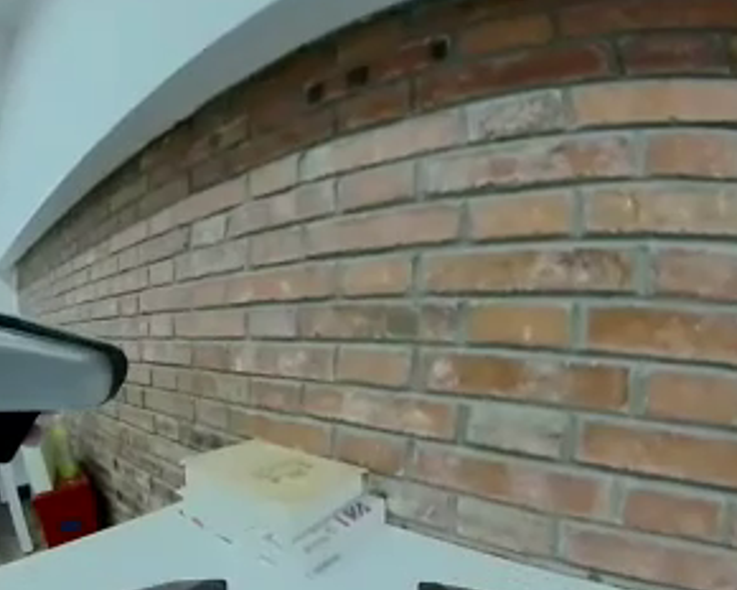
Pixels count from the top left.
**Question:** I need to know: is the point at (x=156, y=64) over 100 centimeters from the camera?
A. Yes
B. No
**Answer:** B

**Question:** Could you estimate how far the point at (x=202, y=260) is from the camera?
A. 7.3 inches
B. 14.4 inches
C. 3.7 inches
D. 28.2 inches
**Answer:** D

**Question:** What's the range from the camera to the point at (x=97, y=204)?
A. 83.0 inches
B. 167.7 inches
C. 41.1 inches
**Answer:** C

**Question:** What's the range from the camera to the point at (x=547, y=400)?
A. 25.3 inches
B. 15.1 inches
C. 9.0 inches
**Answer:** B

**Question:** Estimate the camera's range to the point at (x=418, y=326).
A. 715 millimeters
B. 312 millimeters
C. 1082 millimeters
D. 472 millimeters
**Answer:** D

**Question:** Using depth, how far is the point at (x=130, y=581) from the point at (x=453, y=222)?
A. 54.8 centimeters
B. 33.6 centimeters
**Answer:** A

